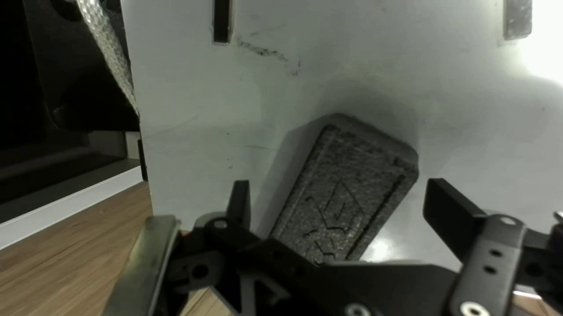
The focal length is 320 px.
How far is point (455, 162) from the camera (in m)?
0.168
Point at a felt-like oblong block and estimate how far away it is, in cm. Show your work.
Position in the image: (345, 188)
Endpoints: (299, 173), (388, 217)
Span in the image = sqrt((388 - 299)^2 + (217 - 173)^2) = 99 px
Actual span: about 5.0 cm
Distance = focal length * actual span / span in the image = 320 * 5.0 / 99 = 16.2 cm
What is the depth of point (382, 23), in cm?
16.2
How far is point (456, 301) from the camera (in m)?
0.074
